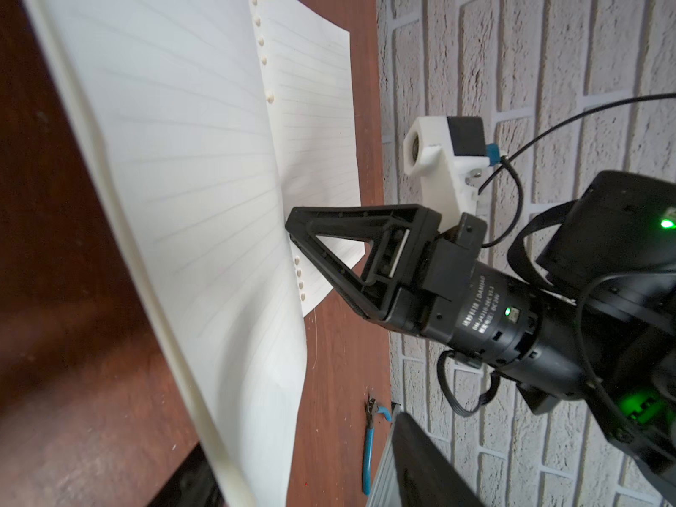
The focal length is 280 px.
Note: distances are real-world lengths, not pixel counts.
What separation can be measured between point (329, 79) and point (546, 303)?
0.226 m

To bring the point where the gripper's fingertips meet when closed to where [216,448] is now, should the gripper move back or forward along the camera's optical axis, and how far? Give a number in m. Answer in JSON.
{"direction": "back", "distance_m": 0.021}

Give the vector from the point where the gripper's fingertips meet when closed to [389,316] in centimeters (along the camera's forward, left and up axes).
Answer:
(6.0, -3.4, 2.0)

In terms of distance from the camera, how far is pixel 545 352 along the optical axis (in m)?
0.166

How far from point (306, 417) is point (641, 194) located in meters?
0.251

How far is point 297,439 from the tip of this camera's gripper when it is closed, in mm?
161

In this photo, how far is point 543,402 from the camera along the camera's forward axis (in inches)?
7.33

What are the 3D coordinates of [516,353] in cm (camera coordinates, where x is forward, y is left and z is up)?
(16.8, -10.0, -5.3)

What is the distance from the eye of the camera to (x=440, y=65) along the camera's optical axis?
434 millimetres

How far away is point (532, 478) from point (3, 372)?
68.8 centimetres

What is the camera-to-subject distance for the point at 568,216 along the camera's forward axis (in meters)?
0.178

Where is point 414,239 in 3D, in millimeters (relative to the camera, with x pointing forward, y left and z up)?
(161, -42, 7)

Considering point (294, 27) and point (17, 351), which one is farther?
point (294, 27)

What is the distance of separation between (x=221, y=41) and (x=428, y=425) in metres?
0.647

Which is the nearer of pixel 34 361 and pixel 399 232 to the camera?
pixel 34 361

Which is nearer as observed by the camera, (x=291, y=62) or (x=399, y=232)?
(x=399, y=232)

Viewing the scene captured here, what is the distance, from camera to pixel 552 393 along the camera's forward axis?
0.584ft

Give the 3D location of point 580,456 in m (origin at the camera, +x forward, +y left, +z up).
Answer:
(0.465, -0.375, -0.295)

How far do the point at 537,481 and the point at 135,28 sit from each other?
2.345ft

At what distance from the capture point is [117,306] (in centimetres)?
10.3

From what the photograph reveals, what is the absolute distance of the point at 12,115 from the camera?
3.01 inches

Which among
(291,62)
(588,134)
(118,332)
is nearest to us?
(118,332)

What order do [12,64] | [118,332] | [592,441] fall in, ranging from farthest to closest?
[592,441] → [118,332] → [12,64]

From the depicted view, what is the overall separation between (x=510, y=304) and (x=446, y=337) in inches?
1.92

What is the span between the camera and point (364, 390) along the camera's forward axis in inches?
14.91

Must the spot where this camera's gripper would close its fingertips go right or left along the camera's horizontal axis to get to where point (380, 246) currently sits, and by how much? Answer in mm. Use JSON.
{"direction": "right", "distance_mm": 32}

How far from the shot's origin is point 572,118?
387mm
